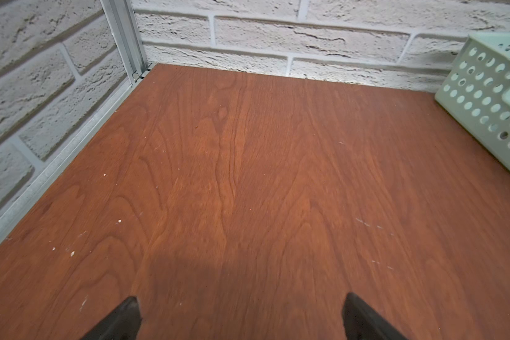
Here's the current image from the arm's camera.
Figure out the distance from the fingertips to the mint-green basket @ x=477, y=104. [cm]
Distance is 38.0 centimetres.
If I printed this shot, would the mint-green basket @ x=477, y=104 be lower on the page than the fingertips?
No.
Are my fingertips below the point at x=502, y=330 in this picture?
No.
